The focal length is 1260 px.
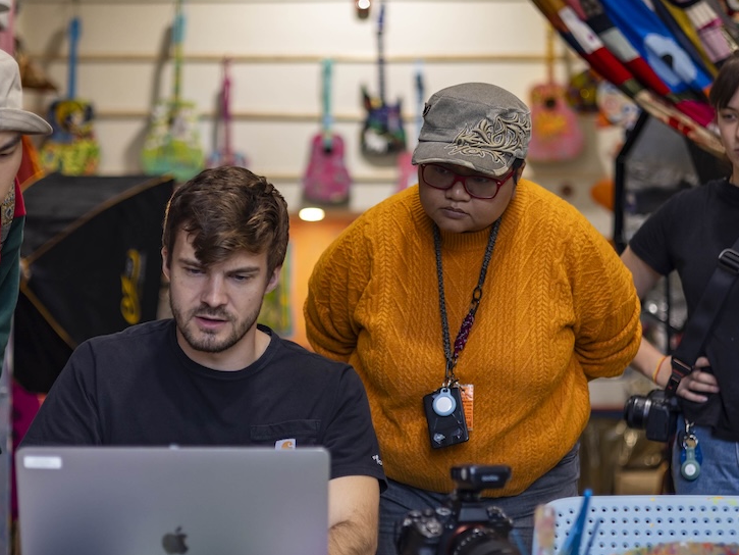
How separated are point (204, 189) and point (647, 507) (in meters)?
0.89

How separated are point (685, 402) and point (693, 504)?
72 cm

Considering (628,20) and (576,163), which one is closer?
(628,20)

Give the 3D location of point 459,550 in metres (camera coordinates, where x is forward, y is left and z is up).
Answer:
(1.62, -0.12, -0.35)

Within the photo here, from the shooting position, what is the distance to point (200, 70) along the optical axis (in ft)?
20.9

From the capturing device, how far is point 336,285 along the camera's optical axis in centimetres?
255

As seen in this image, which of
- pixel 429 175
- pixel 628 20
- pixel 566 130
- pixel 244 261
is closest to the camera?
pixel 244 261

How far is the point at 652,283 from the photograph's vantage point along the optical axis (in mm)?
3038

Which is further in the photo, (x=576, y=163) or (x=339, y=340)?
(x=576, y=163)

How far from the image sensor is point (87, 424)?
2.05 metres

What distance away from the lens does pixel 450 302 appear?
2470mm

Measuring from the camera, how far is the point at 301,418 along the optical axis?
6.78 ft

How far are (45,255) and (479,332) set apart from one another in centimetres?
200

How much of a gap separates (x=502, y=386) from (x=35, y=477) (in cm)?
114

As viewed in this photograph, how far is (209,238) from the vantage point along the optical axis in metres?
1.98

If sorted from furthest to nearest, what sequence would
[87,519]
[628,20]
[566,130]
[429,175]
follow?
1. [566,130]
2. [628,20]
3. [429,175]
4. [87,519]

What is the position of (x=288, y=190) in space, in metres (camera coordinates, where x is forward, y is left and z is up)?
(6.33, 0.41, 0.44)

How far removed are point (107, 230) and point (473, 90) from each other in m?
2.02

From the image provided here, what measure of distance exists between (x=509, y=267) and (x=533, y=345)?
16 centimetres

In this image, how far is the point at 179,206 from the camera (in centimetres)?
204

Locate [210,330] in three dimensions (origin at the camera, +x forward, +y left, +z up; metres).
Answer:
(2.02, 0.25, -0.08)

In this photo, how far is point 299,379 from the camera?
210 cm

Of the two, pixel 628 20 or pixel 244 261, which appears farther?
pixel 628 20
